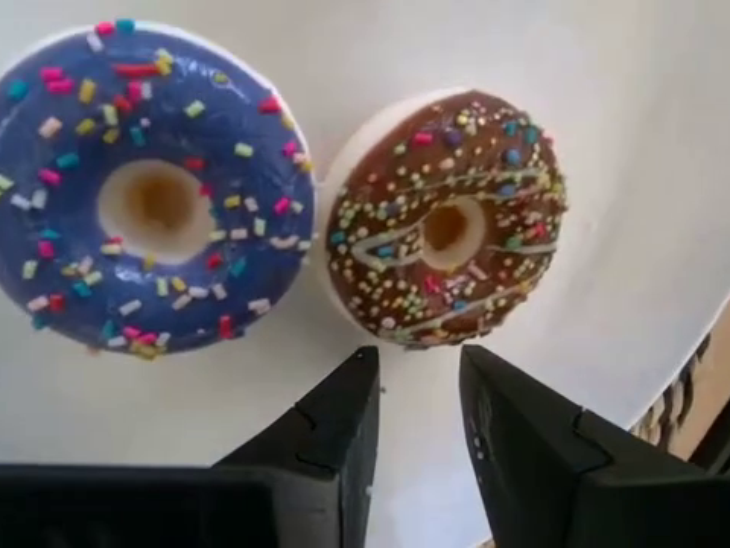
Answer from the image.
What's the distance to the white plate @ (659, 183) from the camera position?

122 mm

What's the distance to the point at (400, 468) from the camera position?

125 mm

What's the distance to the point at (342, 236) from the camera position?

89 mm

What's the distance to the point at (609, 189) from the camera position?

124 mm

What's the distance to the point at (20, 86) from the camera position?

61 mm

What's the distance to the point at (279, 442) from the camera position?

62 mm

